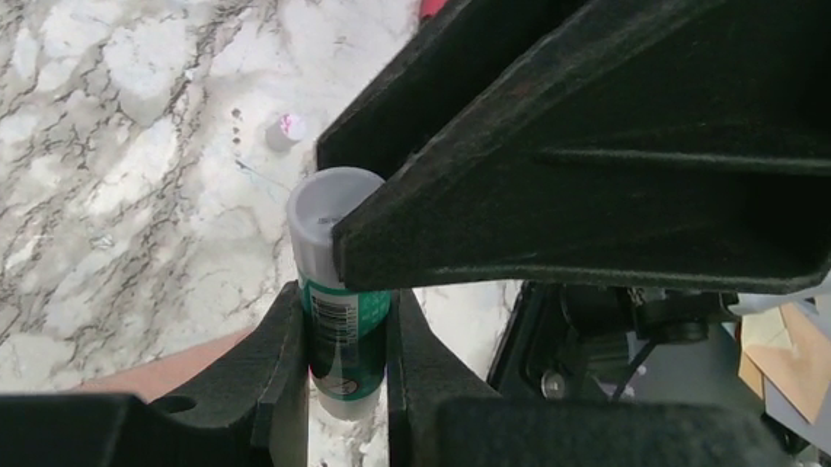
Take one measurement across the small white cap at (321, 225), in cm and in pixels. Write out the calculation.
Physical span ≈ 2.1 cm
Edge pixels: (302, 271), (345, 168)
Span in the image = √((345 − 302)² + (271 − 168)²) = 112 px
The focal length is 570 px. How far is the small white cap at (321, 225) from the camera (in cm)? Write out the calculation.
Depth = focal length × physical span ÷ span in the image = 570 × 2.1 ÷ 112 = 10.7 cm
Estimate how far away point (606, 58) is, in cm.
7.3
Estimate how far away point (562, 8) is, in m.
0.10
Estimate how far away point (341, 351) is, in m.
0.12
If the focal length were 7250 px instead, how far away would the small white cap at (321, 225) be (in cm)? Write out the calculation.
Depth = focal length × physical span ÷ span in the image = 7250 × 2.1 ÷ 112 = 135.9 cm
